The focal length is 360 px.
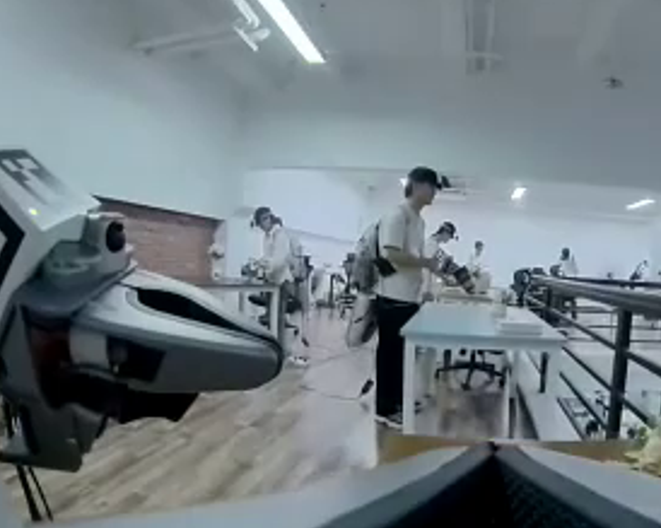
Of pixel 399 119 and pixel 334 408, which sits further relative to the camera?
pixel 399 119

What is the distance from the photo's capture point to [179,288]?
0.245 metres

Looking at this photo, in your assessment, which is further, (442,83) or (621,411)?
(442,83)

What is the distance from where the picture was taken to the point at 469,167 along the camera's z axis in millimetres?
3605

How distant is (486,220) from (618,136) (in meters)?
1.929

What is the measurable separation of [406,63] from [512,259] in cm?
269.2

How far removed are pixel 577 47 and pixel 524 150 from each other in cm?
123.5

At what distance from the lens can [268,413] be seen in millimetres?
2521

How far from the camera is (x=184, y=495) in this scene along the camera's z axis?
1551 millimetres

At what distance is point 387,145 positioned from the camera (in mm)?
3976

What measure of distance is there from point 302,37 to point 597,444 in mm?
3309

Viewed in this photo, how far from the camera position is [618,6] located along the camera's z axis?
199.0cm

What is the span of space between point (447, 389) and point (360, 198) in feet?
9.016

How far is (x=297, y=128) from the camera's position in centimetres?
443.5

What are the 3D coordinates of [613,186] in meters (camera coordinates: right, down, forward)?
(2.845, -0.868, 2.945)

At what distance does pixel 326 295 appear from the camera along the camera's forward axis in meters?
5.346

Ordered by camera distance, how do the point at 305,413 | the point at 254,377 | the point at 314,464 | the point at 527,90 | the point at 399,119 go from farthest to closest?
the point at 399,119, the point at 527,90, the point at 305,413, the point at 314,464, the point at 254,377

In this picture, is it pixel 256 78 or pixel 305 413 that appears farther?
pixel 256 78

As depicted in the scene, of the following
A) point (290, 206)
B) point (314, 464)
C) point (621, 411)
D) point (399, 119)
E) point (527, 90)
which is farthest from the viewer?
point (290, 206)

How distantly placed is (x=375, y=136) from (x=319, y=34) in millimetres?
1219

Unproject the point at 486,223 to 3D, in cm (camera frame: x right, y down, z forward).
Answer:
(190.7, -53.9, 429.8)

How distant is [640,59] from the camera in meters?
2.490

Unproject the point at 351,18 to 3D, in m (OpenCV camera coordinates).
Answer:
(0.027, -2.337, 3.261)
